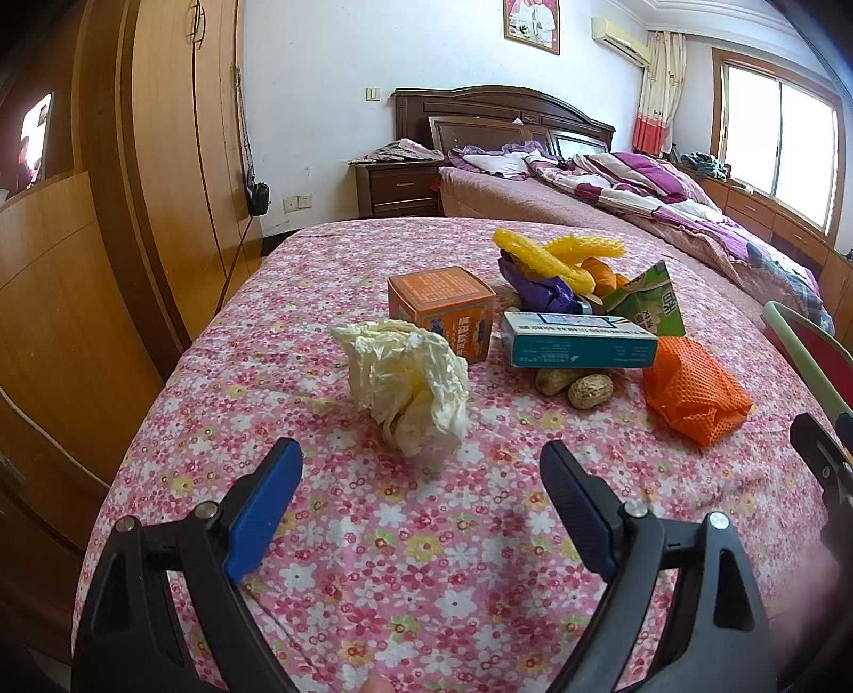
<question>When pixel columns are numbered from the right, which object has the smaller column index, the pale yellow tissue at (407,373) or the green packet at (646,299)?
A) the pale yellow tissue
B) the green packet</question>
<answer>B</answer>
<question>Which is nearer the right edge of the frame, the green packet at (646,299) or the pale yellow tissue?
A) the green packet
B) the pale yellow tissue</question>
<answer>A</answer>
